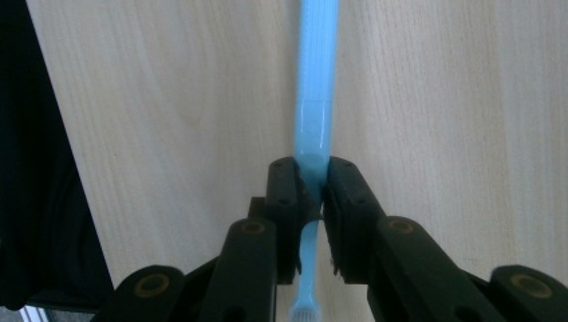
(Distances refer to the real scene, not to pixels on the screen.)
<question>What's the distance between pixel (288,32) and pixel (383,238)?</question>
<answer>approximately 9.3 centimetres</answer>
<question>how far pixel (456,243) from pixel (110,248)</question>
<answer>approximately 16.8 centimetres</answer>
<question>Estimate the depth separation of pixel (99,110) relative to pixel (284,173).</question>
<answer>approximately 4.6 centimetres</answer>
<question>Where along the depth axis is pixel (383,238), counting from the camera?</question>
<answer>approximately 6.4 centimetres</answer>
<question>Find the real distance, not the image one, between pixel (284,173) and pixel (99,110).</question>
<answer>approximately 10.0 centimetres</answer>
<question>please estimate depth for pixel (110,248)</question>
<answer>approximately 14.7 centimetres</answer>
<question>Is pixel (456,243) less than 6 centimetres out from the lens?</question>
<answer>no</answer>
